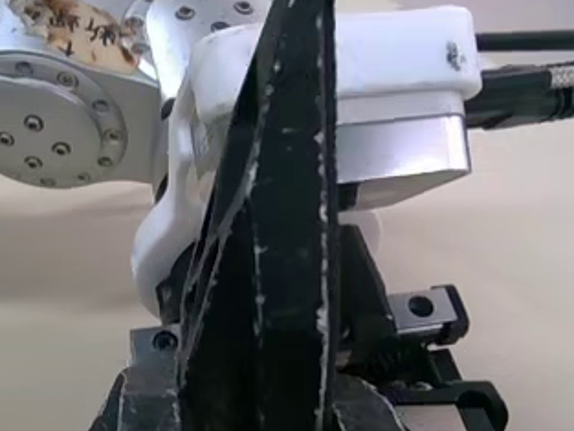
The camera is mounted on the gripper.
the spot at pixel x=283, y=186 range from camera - 7 cm
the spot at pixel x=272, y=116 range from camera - 7 cm
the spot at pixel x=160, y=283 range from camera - 17 cm
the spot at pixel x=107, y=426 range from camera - 7 cm
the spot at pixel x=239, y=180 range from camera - 8 cm
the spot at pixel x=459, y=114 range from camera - 12 cm
